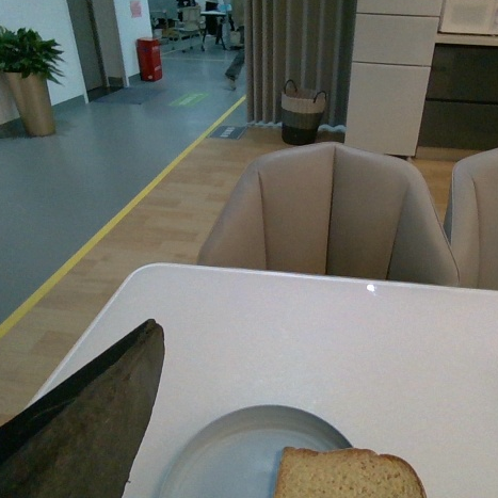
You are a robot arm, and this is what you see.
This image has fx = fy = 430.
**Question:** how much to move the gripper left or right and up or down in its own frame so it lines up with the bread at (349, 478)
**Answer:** 1.5 inches right and 12.3 inches down

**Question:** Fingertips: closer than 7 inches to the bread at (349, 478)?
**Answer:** No

